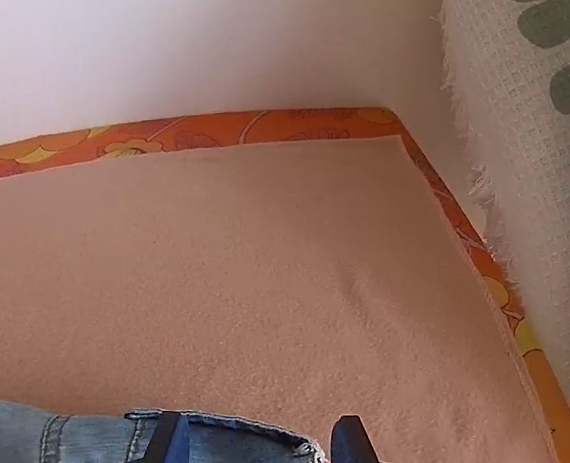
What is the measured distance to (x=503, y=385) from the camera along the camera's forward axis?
0.784 ft

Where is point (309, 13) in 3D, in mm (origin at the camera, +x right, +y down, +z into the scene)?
(27, -223, 438)

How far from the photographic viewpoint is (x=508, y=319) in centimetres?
28.0

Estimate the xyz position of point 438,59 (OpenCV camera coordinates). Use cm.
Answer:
(17.5, -20.1, 48.8)

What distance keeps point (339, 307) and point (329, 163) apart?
162mm

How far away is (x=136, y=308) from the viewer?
0.28 metres

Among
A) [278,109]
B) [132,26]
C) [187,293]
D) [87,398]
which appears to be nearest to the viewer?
[87,398]

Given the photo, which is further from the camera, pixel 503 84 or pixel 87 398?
pixel 503 84

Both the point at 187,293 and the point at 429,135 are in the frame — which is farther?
the point at 429,135

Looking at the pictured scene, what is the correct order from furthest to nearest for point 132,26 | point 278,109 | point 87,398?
point 278,109, point 132,26, point 87,398

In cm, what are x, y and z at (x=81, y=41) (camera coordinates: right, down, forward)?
(-19.8, -19.8, 41.0)

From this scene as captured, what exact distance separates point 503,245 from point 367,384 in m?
0.16

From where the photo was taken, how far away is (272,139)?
0.45 m

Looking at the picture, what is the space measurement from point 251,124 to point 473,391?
1.104 feet

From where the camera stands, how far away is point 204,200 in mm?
359

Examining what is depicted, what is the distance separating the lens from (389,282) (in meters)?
0.30

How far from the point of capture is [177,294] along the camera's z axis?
0.29 m

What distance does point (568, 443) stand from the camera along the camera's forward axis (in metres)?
0.21

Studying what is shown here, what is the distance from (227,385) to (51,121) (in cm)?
37.4

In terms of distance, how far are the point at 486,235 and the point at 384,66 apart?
0.794 feet

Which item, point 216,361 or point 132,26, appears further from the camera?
point 132,26

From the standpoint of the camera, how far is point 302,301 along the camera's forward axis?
28.3cm

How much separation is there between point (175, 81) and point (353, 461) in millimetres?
444
